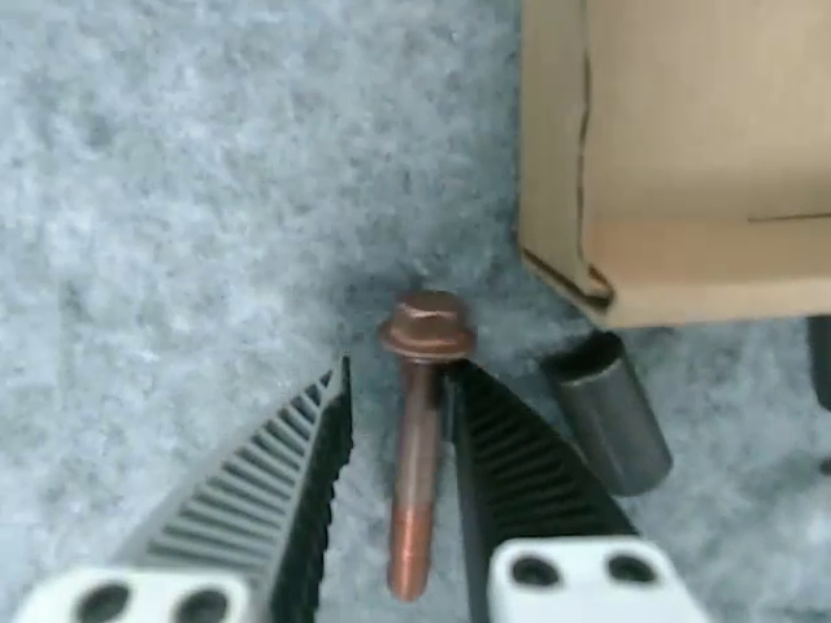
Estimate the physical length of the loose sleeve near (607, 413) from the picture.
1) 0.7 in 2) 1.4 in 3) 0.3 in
2
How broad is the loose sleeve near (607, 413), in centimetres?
1.7 cm
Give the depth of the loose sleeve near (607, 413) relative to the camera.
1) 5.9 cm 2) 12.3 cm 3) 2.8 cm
2
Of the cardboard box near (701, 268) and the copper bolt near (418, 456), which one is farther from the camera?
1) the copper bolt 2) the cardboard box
1
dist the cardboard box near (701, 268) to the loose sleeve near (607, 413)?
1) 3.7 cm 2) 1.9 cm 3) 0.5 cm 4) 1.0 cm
1
